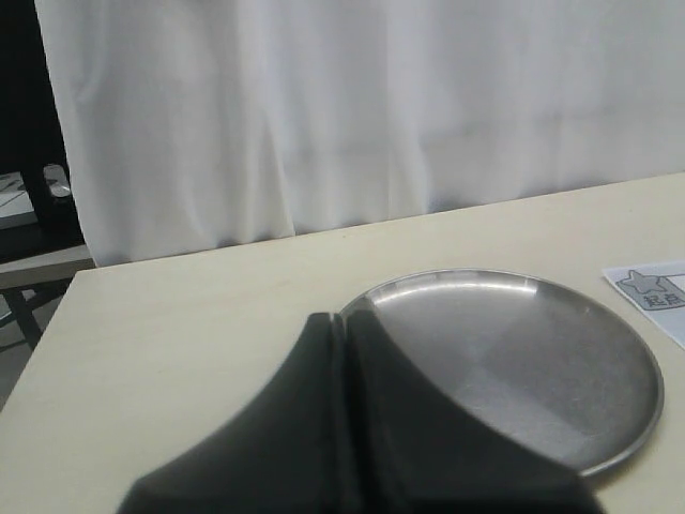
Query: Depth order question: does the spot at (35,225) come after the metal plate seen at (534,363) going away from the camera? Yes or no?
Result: Yes.
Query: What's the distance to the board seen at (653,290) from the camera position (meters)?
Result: Roughly 0.512 m.
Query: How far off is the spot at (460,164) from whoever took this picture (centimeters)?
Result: Roughly 71.2 cm.
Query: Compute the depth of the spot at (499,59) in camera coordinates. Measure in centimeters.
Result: Roughly 65.1 cm.
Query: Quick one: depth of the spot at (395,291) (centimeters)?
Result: Roughly 51.8 cm.
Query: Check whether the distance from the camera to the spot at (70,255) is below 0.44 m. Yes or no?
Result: No.
